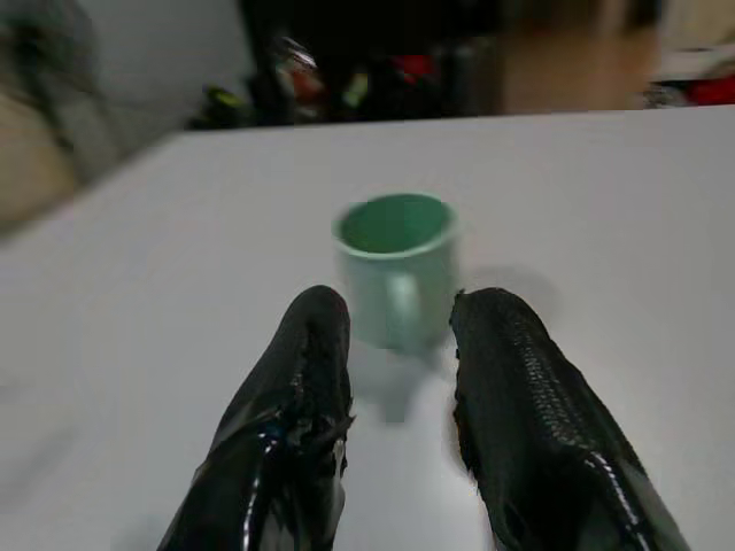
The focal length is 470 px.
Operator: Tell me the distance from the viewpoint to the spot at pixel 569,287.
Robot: 33.2 cm
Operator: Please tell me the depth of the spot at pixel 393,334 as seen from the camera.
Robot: 29.3 cm
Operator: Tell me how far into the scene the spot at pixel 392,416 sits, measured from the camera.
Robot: 26.7 cm
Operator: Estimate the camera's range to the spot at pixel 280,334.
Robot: 7.9 cm
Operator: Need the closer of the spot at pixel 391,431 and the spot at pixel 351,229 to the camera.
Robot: the spot at pixel 391,431
